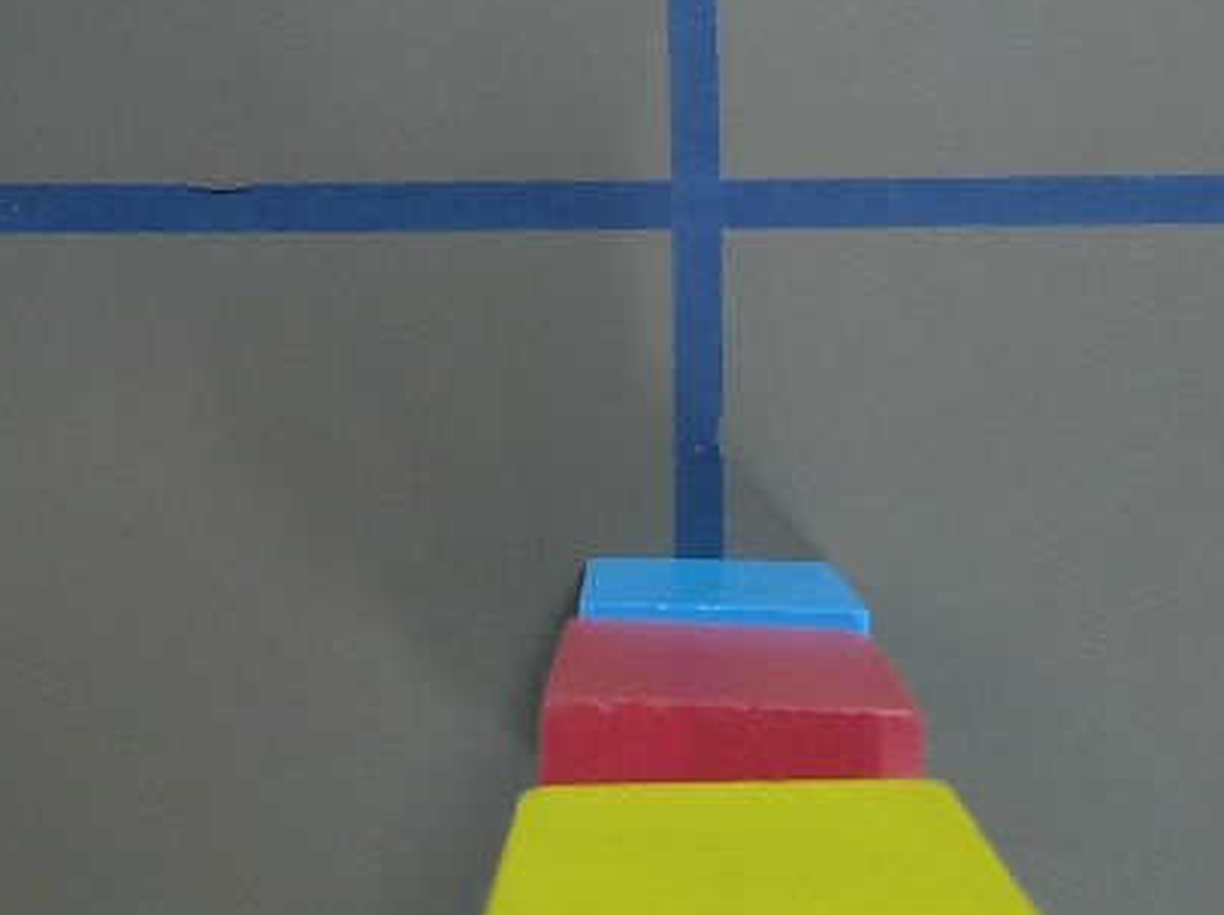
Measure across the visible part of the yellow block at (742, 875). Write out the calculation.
Real span ≈ 5.5 cm
Endpoints: (497, 875), (1010, 875)
Span in the image = 1010 - 497 = 513 px
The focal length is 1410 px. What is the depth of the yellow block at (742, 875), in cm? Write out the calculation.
Depth = focal length * real span / span in the image = 1410 * 5.5 / 513 = 15.1 cm
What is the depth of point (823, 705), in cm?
19.5
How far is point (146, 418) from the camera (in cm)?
28.0
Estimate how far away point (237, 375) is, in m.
0.281
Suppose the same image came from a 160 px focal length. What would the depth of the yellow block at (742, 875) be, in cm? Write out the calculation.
Depth = focal length * real span / span in the image = 160 * 5.5 / 513 = 1.7 cm
